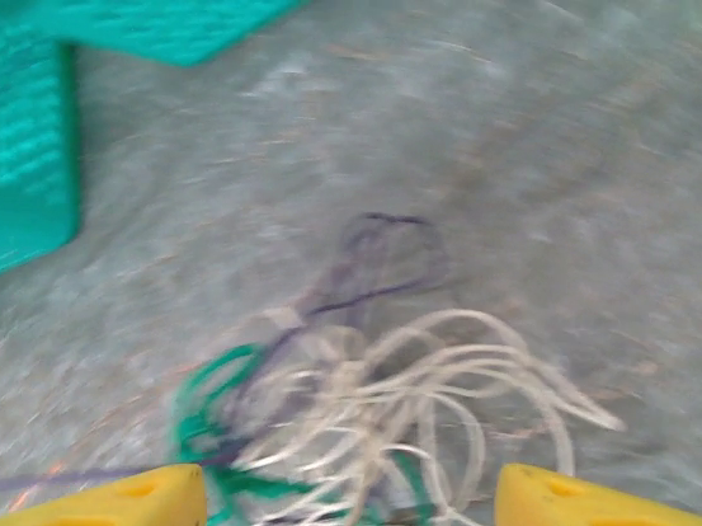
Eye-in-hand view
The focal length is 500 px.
- Lining up with the teal basket seen at (6,95) — what's the left/right and up/down move for the gripper (centimetres)? Count right and down as positive.
= (-15.8, -5.8)
- 11 centimeters forward along the gripper axis — would that still leave it short of the teal basket seen at (6,95)?
= Yes
